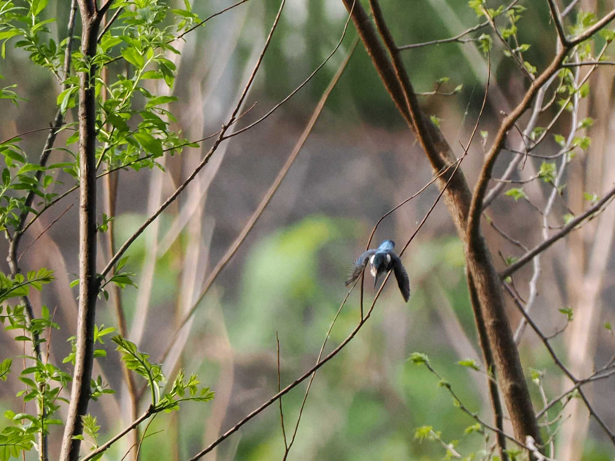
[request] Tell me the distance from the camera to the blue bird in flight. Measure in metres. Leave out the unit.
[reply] 1.190
